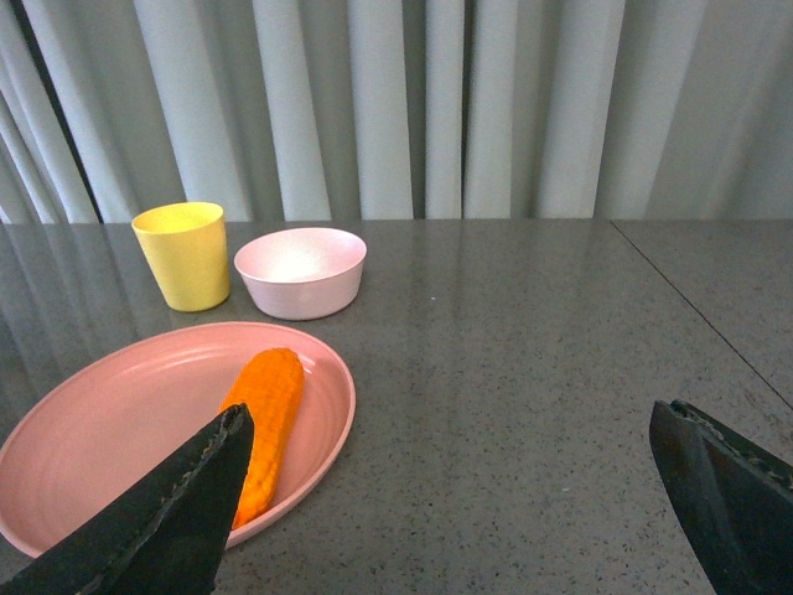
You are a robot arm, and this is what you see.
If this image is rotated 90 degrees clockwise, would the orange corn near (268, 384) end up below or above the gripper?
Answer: Above
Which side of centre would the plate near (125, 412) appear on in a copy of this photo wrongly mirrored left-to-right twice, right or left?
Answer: Left
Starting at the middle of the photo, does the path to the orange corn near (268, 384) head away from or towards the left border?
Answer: Towards
